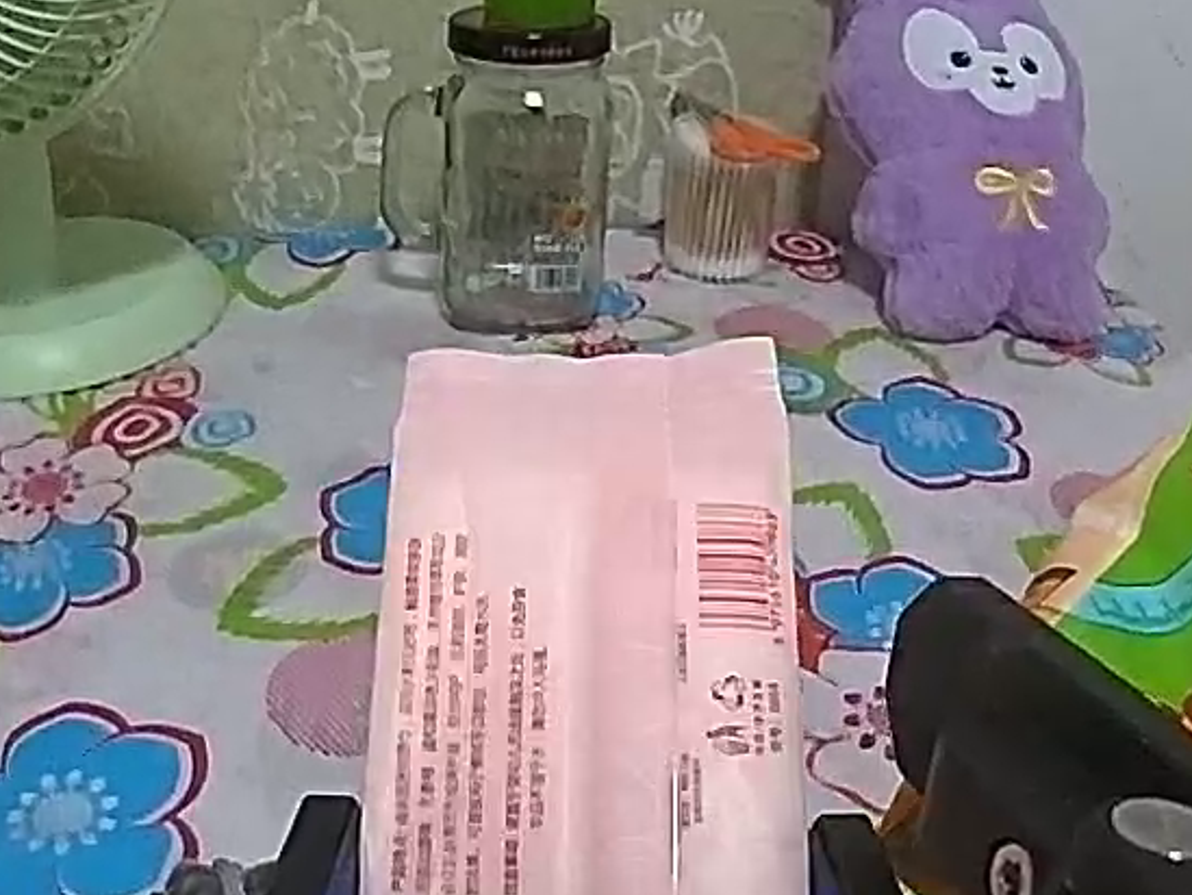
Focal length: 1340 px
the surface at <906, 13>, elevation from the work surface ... 14.0 cm
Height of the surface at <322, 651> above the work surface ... 0.0 cm
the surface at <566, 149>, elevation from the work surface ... 8.7 cm
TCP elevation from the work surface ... 16.3 cm
